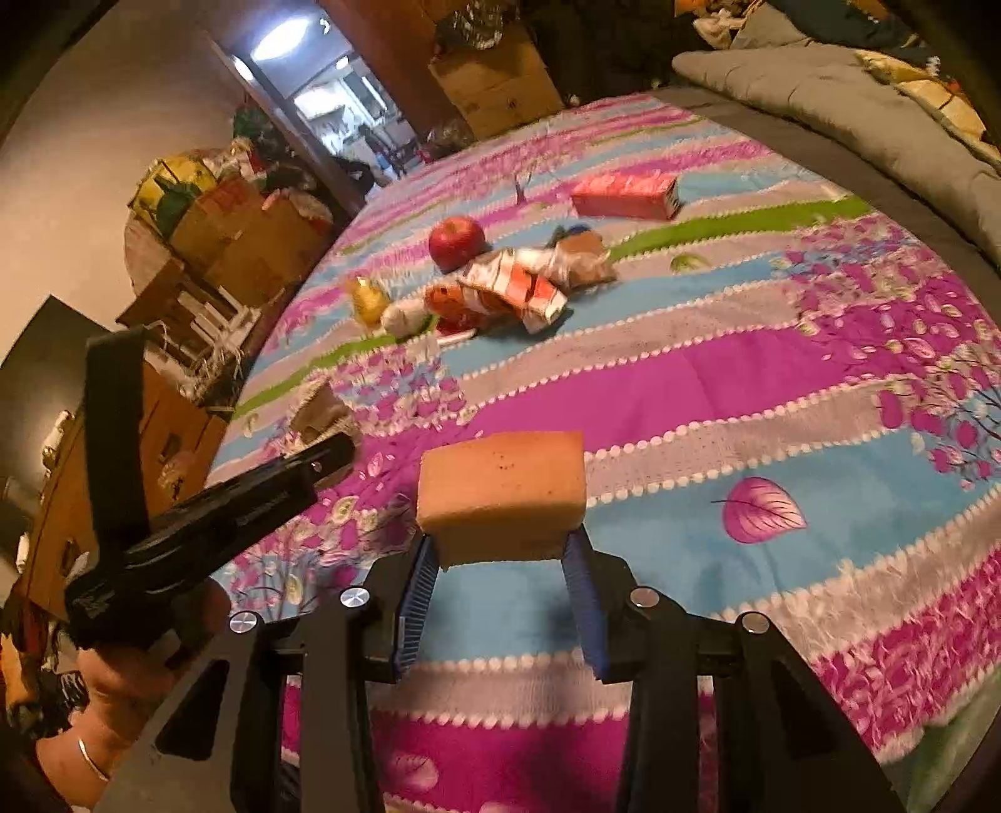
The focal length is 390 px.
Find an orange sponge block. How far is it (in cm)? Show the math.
Location: (508, 495)
Edges: (417, 505), (585, 491)
Size in the image = sqrt((585 - 417)^2 + (505 - 491)^2) = 169 px
Physical size: about 4.7 cm
Distance = focal length * physical size / size in the image = 390 * 4.7 / 169 = 10.8 cm
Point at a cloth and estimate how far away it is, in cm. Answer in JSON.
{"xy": [727, 382], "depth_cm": 22.7}
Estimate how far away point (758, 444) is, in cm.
19.4
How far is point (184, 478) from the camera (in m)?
0.837
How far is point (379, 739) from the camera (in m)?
0.169
